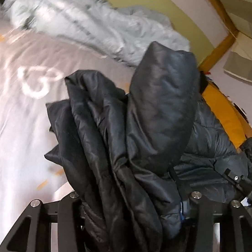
- depth to the spot at (100, 208): 0.067 m
- depth to the spot at (32, 62): 0.283 m
- depth to the spot at (198, 22): 0.799 m
- depth to the spot at (122, 148): 0.076 m
- depth to the spot at (108, 69): 0.492 m
